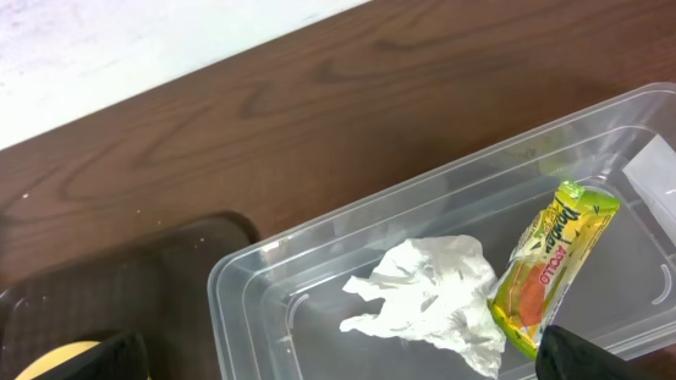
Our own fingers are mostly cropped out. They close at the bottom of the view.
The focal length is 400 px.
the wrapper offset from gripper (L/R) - Right: 0.156m
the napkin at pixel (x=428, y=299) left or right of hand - Right
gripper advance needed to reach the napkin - 0.168m
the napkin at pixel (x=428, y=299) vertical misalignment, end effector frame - Down: 0.104m
